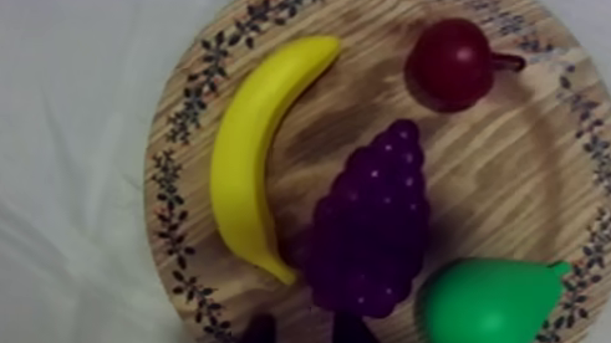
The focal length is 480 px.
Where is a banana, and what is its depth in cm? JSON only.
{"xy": [293, 67], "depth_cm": 27.0}
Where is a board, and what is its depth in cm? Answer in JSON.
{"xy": [528, 153], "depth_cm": 27.5}
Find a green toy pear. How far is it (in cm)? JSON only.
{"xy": [489, 300], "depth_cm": 24.0}
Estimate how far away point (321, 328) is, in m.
0.319
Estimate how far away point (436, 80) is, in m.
0.246
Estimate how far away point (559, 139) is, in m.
0.264
